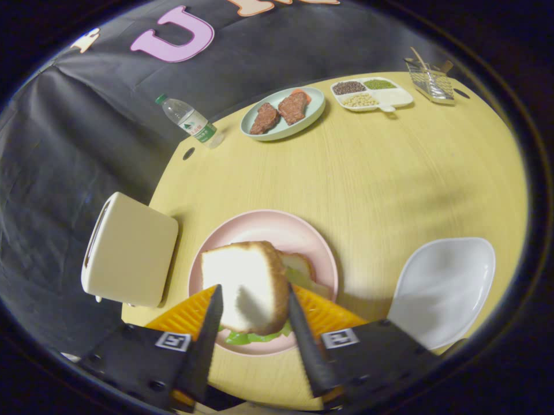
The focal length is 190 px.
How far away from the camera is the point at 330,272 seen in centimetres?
18.6

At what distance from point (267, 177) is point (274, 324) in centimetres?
26.3

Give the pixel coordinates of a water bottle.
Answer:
(188, 120)

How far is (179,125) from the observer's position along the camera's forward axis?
0.407 metres

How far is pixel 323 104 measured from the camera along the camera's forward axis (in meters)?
0.316

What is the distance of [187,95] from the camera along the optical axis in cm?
54.5

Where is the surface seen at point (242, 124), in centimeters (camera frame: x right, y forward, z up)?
(-7.8, 41.7, 23.4)

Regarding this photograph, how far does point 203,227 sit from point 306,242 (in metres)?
0.208

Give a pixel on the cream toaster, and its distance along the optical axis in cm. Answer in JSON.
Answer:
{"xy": [130, 256], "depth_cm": 24.8}

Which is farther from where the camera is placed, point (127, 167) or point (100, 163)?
point (127, 167)

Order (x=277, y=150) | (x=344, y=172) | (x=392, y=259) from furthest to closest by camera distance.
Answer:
(x=277, y=150), (x=344, y=172), (x=392, y=259)

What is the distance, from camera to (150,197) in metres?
0.722

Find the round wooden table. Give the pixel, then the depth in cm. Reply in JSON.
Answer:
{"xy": [390, 173], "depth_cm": 21.6}

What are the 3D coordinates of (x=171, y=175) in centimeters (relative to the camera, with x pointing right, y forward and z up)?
(-35.6, 56.7, 13.0)

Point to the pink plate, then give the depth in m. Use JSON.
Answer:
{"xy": [280, 225], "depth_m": 0.245}

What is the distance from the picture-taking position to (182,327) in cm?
7.1

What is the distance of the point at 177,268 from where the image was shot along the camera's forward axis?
0.320 m

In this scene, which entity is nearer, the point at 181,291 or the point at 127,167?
the point at 181,291

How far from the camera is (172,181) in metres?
0.535

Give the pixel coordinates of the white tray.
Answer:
(445, 288)

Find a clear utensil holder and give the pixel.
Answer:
[430,80]

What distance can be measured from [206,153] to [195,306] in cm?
50.3

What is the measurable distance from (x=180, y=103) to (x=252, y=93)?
30.6 centimetres
